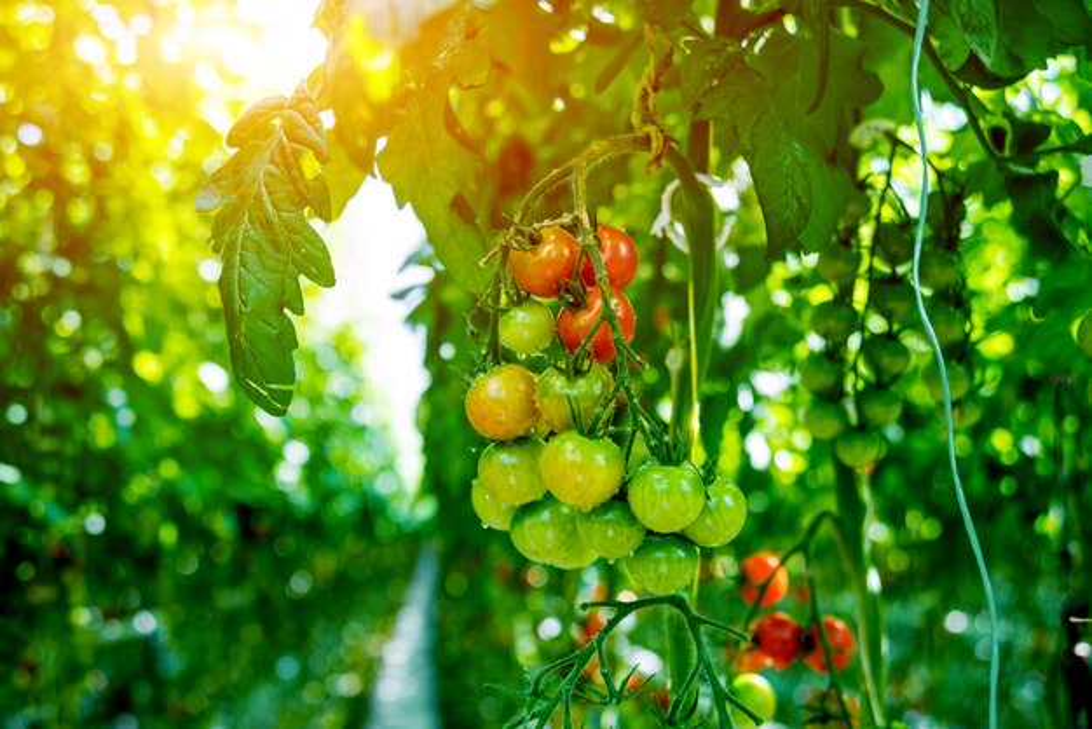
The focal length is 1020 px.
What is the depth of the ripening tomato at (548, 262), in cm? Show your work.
Opposite edges: (507, 262), (578, 262)
Physical span ≈ 4.5 cm
Apparent span = 578 − 507 = 71 px
Depth = focal length × physical span / apparent span = 1020 × 4.5 / 71 = 64.6 cm
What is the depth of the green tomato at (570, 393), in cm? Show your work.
Opposite edges: (536, 389), (612, 389)
Physical span ≈ 4.7 cm
Apparent span = 612 − 536 = 76 px
Depth = focal length × physical span / apparent span = 1020 × 4.7 / 76 = 63.1 cm
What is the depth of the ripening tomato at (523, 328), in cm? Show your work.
Opposite edges: (497, 328), (555, 328)
Physical span ≈ 3.7 cm
Apparent span = 555 − 497 = 58 px
Depth = focal length × physical span / apparent span = 1020 × 3.7 / 58 = 65.1 cm
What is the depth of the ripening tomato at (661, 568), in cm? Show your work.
Opposite edges: (624, 563), (698, 563)
Physical span ≈ 4.6 cm
Apparent span = 698 − 624 = 74 px
Depth = focal length × physical span / apparent span = 1020 × 4.6 / 74 = 63.4 cm
